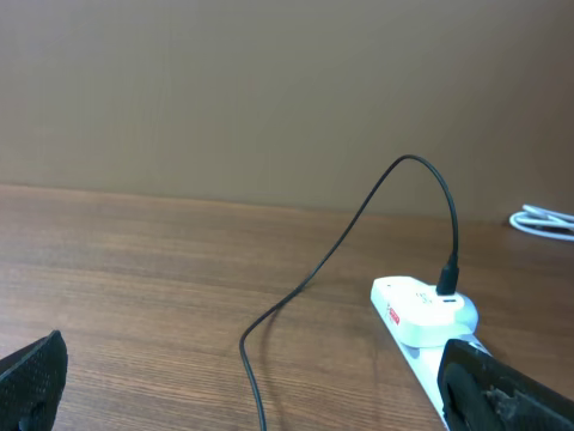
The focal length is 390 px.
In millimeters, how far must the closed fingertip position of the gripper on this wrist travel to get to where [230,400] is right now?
232

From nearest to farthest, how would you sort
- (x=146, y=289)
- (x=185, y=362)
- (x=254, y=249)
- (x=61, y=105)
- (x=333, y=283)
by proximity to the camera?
(x=185, y=362) → (x=146, y=289) → (x=333, y=283) → (x=254, y=249) → (x=61, y=105)

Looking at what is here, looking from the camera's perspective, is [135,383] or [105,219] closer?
[135,383]

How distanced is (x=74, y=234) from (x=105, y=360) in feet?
0.834

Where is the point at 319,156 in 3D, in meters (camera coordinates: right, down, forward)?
(0.049, -0.091, 0.605)

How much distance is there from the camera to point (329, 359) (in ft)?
1.127

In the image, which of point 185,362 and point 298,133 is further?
point 298,133

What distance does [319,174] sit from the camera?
0.618 metres

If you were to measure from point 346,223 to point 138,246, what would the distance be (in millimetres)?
300

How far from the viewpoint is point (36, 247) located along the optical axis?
47.4cm

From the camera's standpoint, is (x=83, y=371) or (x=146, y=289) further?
(x=146, y=289)

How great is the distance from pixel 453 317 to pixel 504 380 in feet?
0.879

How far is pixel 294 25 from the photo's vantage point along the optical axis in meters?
0.529

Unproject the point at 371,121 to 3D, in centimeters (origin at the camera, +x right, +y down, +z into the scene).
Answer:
(12.2, -13.7, 57.8)

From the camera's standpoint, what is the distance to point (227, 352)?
340mm

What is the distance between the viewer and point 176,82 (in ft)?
1.868

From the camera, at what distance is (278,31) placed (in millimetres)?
533

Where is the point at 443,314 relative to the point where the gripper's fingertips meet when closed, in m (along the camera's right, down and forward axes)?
(0.132, 0.044, 0.226)

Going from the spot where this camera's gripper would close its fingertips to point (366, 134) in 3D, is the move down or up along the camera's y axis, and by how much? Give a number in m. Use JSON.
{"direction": "up", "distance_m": 0.154}

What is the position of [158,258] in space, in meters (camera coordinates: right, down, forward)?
(-0.160, 0.053, 0.471)

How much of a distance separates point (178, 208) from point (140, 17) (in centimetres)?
28.3

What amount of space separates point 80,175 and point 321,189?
0.414m

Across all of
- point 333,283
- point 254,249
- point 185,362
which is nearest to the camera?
point 185,362

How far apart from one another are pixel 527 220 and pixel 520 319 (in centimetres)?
24.8

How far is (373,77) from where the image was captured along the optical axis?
0.552 metres

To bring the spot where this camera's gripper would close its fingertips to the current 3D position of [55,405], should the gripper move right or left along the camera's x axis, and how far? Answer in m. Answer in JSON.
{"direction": "left", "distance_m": 0.047}

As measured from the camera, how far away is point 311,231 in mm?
559
